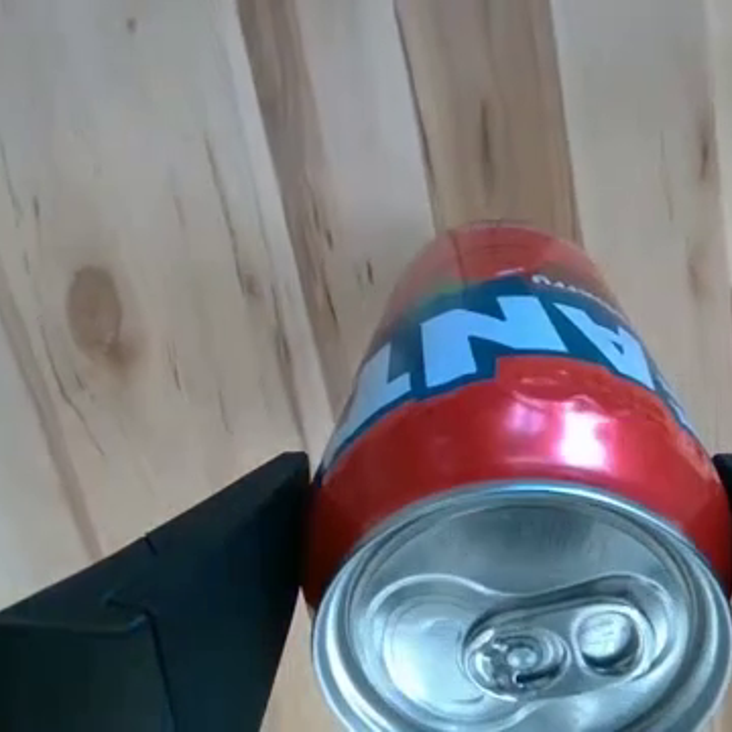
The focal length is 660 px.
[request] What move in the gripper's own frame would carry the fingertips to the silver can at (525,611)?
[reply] left: 0.003 meters, down: 0.002 meters, back: 0.029 meters
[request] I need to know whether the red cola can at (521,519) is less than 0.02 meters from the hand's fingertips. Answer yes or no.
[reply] no
